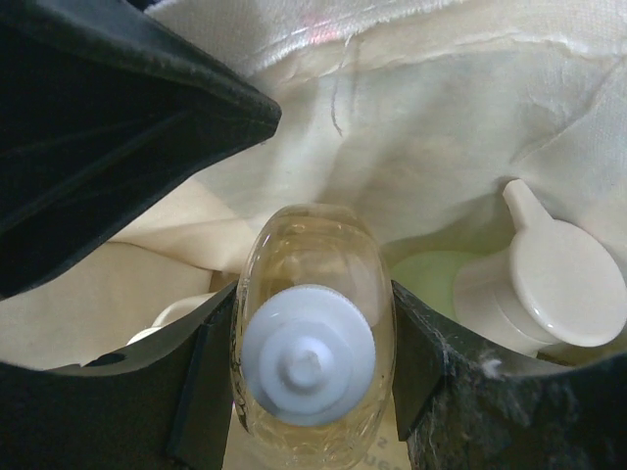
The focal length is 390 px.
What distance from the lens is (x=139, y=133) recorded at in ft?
0.259

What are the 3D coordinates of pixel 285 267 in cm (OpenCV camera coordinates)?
(-0.9, 0.9, 11.6)

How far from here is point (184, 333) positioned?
0.091 meters

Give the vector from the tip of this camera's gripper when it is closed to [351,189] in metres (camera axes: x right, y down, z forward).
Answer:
(0.016, -0.041, 0.019)

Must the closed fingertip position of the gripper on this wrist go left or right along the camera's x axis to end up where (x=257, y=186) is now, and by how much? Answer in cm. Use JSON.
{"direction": "left", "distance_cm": 2.6}

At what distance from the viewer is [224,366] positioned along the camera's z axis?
111mm

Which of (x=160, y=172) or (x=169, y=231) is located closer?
(x=160, y=172)

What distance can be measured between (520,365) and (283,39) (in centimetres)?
8.6

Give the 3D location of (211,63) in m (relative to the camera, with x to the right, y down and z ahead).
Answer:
(-0.023, -0.038, 0.082)

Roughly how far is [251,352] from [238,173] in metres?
0.094

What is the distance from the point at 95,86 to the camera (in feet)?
0.211

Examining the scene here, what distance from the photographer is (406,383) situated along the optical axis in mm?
107

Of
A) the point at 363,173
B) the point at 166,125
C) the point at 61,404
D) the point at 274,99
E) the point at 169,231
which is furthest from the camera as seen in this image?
the point at 169,231

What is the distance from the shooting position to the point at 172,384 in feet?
0.237

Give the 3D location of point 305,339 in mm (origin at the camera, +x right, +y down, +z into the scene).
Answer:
(-3, 21, 82)

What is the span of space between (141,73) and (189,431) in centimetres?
7.1

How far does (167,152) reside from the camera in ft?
0.298

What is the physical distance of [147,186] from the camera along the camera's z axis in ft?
0.309

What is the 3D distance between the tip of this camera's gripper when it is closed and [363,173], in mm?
50

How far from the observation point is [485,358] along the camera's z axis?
0.240 ft

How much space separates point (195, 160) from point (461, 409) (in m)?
0.083

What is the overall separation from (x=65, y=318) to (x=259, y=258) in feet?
0.393

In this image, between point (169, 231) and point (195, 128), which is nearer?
point (195, 128)

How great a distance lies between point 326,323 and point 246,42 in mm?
67

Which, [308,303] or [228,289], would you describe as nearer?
[308,303]

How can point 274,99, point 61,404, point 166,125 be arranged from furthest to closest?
point 274,99
point 166,125
point 61,404

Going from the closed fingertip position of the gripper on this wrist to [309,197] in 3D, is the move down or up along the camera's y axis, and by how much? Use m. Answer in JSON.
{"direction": "up", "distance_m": 0.038}
